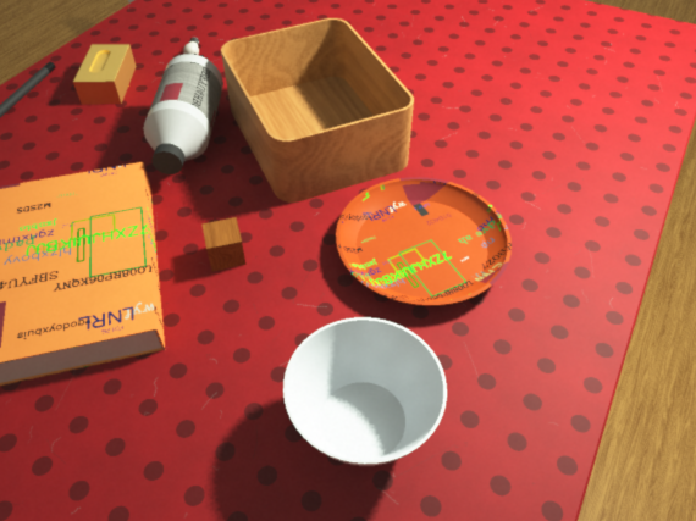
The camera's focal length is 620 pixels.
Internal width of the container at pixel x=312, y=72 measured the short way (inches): 5.7
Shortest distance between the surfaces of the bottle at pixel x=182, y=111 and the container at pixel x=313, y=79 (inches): 0.2
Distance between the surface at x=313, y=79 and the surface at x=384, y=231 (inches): 10.6
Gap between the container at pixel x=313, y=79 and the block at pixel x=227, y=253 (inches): 2.6
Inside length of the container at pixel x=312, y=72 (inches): 7.4
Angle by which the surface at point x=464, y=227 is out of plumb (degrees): 90
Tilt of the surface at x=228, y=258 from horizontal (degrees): 90
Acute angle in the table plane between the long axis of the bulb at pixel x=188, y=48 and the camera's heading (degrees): 1
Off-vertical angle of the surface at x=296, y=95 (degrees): 90
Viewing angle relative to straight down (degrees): 41
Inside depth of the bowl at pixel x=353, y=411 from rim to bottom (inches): 2.1
